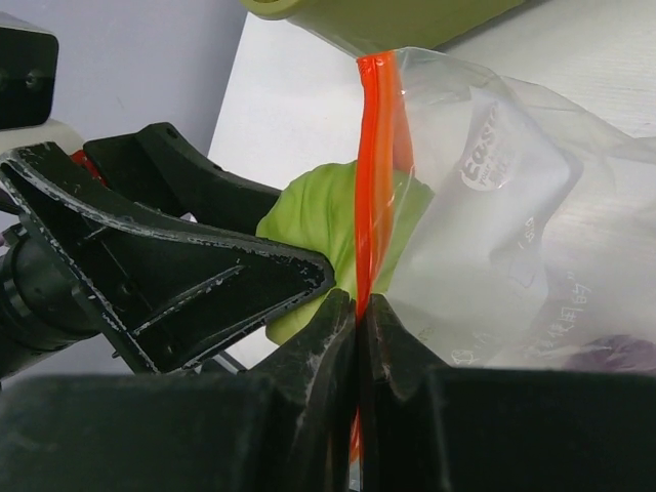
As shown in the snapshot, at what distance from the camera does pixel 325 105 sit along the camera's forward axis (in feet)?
1.732

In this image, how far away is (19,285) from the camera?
0.211 m

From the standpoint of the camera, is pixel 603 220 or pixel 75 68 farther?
pixel 75 68

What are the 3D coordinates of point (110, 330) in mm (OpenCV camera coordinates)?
(-82, 32, 174)

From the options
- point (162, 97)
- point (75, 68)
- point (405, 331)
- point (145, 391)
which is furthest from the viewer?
point (162, 97)

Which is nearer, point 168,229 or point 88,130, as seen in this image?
point 168,229

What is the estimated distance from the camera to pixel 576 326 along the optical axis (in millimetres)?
316

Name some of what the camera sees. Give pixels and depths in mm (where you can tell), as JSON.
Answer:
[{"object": "cabbage", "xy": [319, 215], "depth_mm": 179}, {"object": "red-orange zipper", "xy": [374, 154]}]

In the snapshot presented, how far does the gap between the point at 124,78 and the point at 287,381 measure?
2.118ft

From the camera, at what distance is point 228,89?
0.667 metres

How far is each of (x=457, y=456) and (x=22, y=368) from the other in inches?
10.61

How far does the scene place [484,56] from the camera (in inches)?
15.68

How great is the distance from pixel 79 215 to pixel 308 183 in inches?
3.48

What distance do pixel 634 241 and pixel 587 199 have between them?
0.146 ft

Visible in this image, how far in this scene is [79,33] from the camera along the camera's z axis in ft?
1.846

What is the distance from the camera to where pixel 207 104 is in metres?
0.691

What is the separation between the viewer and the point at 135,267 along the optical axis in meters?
0.181

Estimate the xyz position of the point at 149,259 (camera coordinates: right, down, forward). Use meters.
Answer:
(-0.070, 0.005, 0.179)
